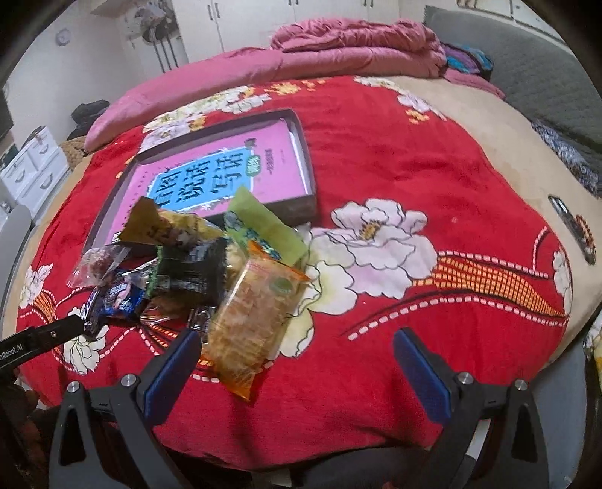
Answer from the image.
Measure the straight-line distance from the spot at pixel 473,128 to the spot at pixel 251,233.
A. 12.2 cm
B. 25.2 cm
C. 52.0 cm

C.

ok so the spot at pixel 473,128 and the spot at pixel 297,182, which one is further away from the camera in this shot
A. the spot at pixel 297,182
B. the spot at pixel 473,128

B.

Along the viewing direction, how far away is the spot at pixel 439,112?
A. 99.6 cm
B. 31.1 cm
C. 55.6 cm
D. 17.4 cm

B.

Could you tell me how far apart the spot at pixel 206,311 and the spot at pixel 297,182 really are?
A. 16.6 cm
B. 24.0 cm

A.

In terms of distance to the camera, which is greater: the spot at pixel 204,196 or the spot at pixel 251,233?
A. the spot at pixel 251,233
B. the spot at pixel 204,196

B.

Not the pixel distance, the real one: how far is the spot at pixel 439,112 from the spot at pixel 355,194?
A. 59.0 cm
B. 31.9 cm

B.

